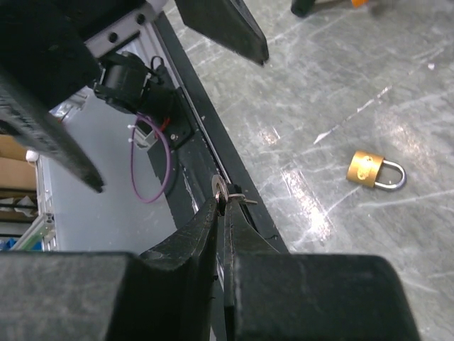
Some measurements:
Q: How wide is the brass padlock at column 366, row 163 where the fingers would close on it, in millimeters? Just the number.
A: 36
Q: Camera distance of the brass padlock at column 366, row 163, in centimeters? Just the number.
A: 31.5
